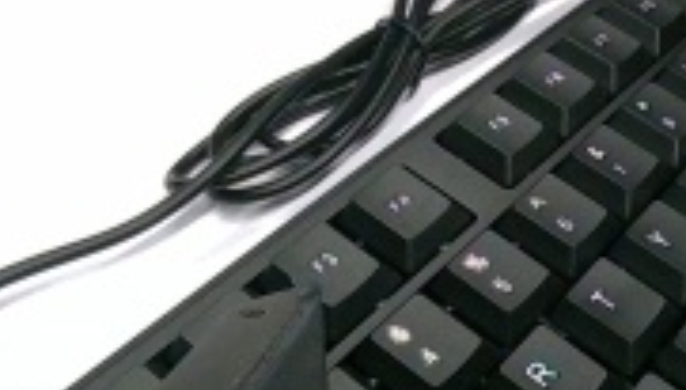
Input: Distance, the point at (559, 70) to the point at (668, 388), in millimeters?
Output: 77
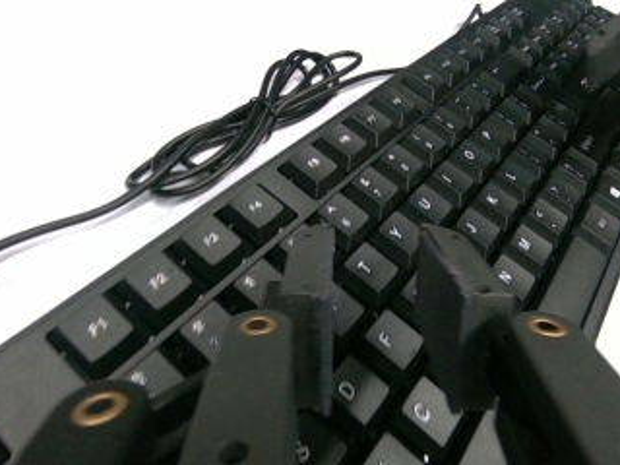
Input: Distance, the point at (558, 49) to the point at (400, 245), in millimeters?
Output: 195
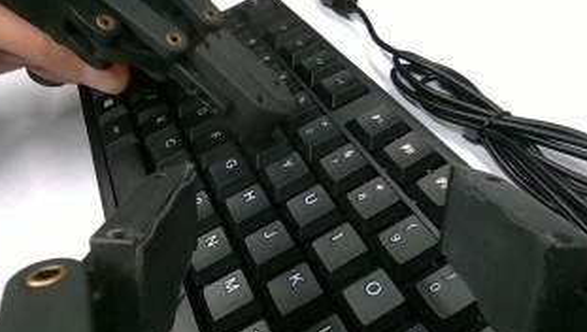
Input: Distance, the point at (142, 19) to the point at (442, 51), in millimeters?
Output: 151
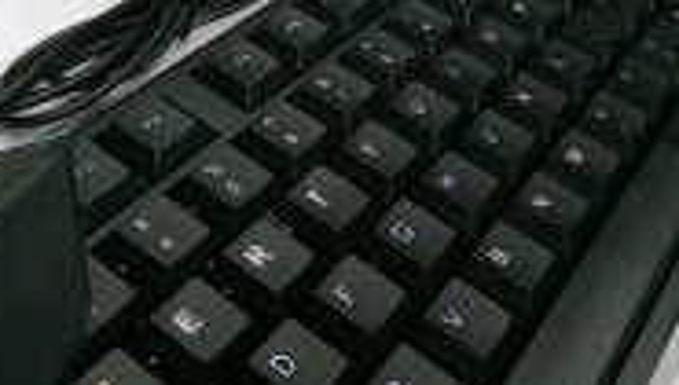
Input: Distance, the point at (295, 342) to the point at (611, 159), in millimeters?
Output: 91
